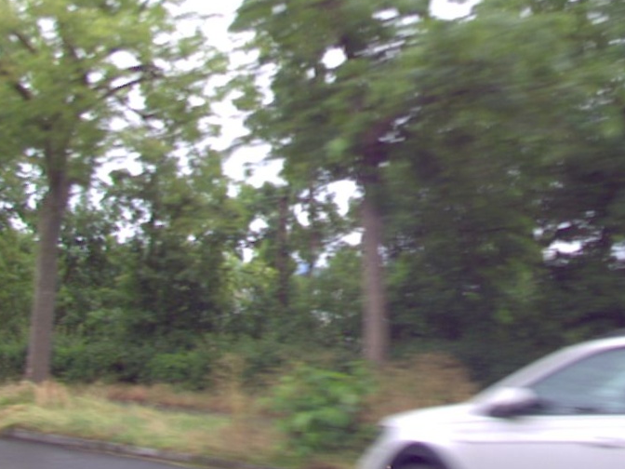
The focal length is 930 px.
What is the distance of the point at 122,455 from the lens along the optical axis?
11862 millimetres

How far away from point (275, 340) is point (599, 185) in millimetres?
9982

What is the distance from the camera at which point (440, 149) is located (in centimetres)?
1060

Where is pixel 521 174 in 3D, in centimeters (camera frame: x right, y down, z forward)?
(295, -82, 1287)

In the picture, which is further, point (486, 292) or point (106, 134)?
point (106, 134)

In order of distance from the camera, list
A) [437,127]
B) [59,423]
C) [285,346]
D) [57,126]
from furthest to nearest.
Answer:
[285,346] > [57,126] > [59,423] > [437,127]

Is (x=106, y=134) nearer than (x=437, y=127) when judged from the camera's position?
No

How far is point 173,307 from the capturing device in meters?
22.9

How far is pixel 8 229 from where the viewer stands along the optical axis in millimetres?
31112

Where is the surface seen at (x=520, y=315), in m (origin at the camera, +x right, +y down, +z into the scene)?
(3.42, 1.29, 14.89)

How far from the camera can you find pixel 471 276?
14.3 metres

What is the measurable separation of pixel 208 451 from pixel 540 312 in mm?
5590

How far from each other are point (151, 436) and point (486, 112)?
5.91 m

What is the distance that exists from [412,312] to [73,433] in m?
6.40

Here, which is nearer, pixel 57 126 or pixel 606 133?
pixel 606 133

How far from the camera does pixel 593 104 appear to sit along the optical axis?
29.6 feet

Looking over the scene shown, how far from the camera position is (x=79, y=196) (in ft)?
61.9

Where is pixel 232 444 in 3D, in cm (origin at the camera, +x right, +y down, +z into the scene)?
(-91, 240, 1089)

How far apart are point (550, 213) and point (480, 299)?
195 cm

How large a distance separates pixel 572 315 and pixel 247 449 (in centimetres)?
501

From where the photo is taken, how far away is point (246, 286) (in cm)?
2587

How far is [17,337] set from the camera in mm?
26550

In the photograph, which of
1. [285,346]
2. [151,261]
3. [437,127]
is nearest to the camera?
[437,127]
